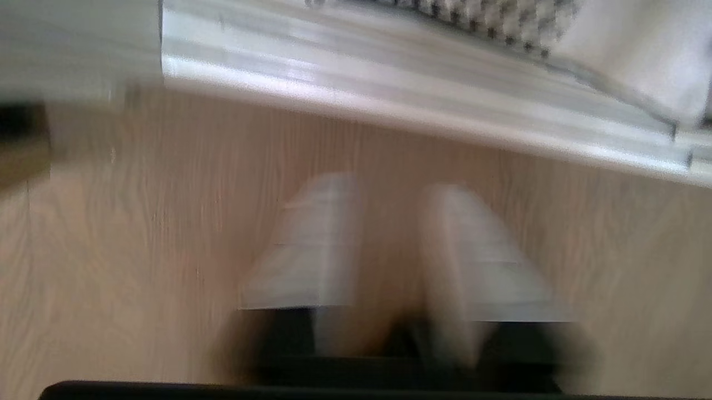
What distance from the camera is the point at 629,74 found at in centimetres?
39.7

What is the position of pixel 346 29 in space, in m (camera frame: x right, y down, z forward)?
(-0.012, -0.209, 0.433)

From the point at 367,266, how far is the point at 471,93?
317 millimetres

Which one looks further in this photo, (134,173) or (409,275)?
(409,275)

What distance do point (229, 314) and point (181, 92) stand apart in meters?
0.33

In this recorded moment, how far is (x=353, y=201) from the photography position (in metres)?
0.58

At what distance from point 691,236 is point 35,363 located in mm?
1317

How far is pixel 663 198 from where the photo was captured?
31.83 inches

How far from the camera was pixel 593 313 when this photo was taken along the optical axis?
0.86 m

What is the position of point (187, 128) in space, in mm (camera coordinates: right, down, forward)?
(-222, -100, 474)

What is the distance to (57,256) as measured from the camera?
465 millimetres

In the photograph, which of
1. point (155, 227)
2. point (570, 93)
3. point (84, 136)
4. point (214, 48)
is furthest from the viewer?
point (570, 93)

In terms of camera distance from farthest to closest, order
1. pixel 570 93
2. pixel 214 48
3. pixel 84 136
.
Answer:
pixel 570 93
pixel 84 136
pixel 214 48

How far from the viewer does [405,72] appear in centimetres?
47.1

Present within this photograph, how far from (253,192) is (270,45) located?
20.3 cm

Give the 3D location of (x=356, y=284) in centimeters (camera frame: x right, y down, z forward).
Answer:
(-0.2, 13.6, 62.1)

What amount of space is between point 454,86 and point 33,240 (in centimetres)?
57.7

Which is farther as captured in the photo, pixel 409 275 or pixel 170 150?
pixel 409 275

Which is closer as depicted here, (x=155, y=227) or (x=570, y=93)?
(x=155, y=227)

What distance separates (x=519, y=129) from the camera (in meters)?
0.55

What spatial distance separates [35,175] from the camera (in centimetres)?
39.4

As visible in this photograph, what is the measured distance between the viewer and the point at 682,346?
1.05 metres

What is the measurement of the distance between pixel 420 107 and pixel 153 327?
1.632ft
